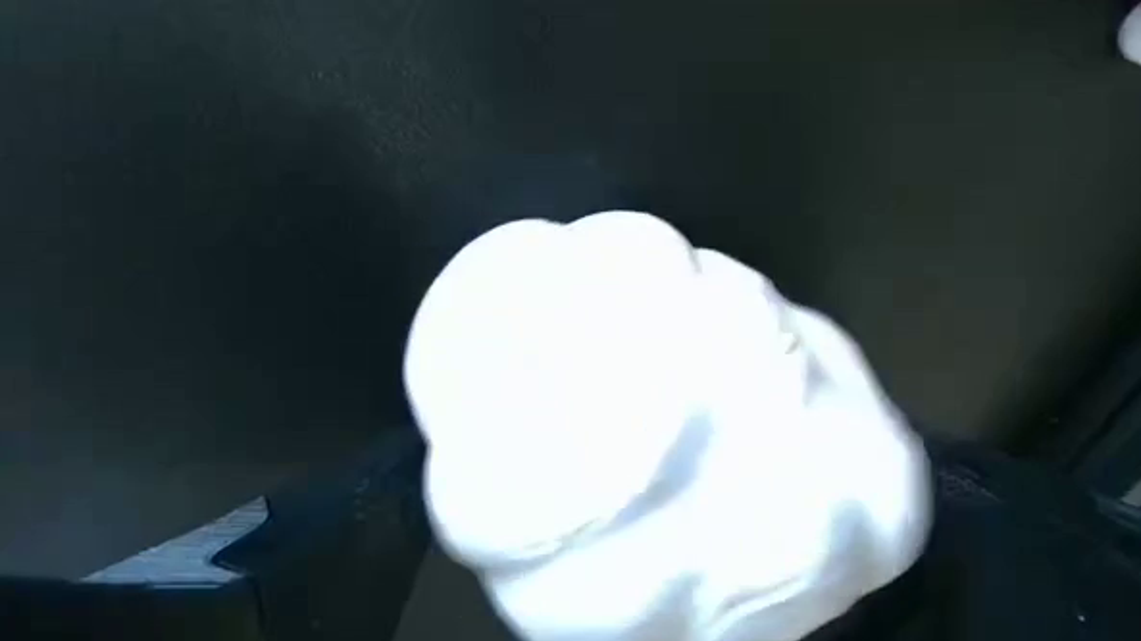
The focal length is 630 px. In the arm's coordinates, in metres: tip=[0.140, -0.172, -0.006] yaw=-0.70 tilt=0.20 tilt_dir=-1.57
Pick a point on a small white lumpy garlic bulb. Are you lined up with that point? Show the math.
Small white lumpy garlic bulb: at (655, 443)
Where the gripper would land: (673, 454)
Gap right in the picture ≈ -0.007 m
Gap up in the picture ≈ 0.018 m
Picture right, in the arm's axes = (cos(yaw), sin(yaw)) = (cos(-0.70), sin(-0.70)) = (0.765, -0.644)
Picture up, in the arm's axes = (-sin(yaw), cos(yaw)) = (0.644, 0.765)
Move = gap right × picture right + gap up × picture up = -0.007 × (0.765, -0.644) + 0.018 × (0.644, 0.765) = (0.006, 0.018) m
Goal = tip + move = (0.140, -0.172) + (0.006, 0.018) = (0.146, -0.154) m
Length of the move = √(0.006² + 0.018²) = 0.019 m
Lined up (within 0.02 m)? 0.019 < 0.02, so yes
